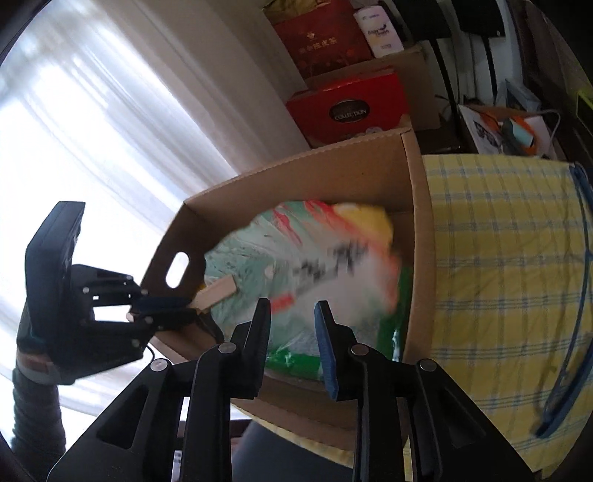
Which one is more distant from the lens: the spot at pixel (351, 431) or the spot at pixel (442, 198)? The spot at pixel (442, 198).
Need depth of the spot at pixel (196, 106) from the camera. 0.310 metres.
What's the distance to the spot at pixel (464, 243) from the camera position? 0.196 metres.
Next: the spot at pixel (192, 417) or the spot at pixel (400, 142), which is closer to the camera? The spot at pixel (192, 417).
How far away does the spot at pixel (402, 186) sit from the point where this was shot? 0.220 metres.
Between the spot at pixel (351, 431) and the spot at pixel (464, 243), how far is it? 0.218 metres.
